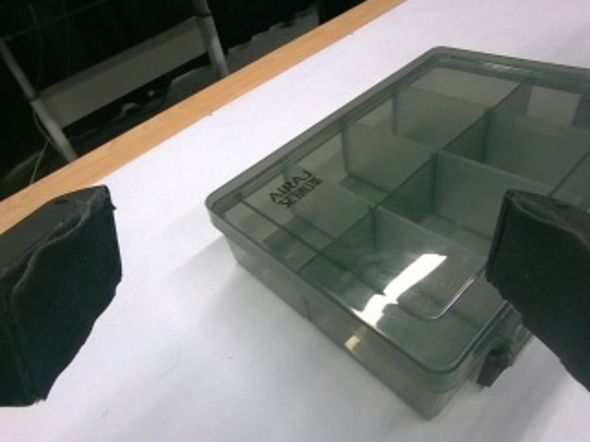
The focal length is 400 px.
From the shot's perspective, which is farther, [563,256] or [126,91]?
[126,91]

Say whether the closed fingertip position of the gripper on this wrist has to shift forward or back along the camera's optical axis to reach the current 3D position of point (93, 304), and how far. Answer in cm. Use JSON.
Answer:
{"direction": "back", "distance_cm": 2.7}

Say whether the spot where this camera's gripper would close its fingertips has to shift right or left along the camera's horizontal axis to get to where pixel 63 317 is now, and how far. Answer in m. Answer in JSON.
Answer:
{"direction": "left", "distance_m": 0.041}

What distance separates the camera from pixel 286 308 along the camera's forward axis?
0.656 ft

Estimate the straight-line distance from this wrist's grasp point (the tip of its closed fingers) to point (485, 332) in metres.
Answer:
0.075

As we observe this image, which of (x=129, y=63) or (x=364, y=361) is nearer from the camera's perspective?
(x=364, y=361)

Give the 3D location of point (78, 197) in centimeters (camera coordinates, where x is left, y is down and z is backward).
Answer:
(4.7, -0.5, -8.5)

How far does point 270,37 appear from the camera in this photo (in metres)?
2.316

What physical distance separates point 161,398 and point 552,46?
0.399 metres

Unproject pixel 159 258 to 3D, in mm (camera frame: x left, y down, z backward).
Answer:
(83, 23, -242)

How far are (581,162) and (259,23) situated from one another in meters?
2.273

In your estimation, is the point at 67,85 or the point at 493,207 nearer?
the point at 493,207

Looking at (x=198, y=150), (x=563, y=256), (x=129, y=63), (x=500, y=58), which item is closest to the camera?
(x=563, y=256)

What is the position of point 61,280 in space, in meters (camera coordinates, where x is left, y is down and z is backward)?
(0.043, 0.011, -0.071)

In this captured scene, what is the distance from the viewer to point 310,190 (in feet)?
0.632

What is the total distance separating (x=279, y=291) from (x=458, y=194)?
0.103 m

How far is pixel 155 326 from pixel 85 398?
4.4 centimetres

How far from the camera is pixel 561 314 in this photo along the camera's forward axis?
76 millimetres

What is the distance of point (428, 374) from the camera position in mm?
123

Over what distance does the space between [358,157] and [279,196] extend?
0.076m

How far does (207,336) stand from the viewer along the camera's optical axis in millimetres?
195

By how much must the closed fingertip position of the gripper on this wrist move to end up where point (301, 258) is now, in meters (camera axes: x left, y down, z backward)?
(-0.003, 0.020, -0.055)

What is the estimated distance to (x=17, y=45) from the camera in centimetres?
130.9

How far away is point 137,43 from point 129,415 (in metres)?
1.812

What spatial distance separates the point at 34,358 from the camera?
63 millimetres

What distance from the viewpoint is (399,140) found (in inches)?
8.49

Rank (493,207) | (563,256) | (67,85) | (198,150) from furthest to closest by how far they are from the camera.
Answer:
(67,85) → (198,150) → (493,207) → (563,256)
